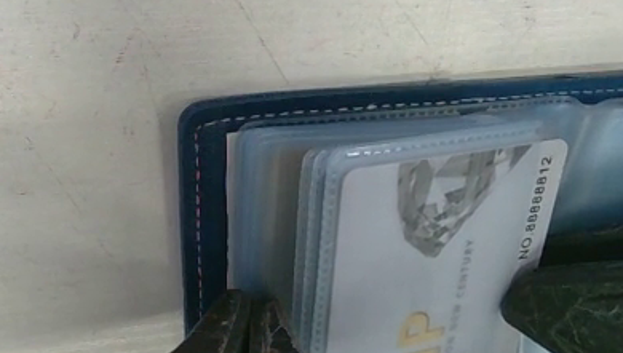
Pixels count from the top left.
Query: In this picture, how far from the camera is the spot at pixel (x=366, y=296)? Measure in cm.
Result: Somewhere near 14.3 cm.
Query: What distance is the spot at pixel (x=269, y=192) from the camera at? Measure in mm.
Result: Its depth is about 137 mm.
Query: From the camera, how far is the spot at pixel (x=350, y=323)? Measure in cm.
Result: Around 14.5 cm.
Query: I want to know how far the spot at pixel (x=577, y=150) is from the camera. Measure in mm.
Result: Maybe 158 mm.
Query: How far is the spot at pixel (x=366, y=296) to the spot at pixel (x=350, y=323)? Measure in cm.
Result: Around 0.7 cm.
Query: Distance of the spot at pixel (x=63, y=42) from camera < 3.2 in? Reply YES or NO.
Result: NO
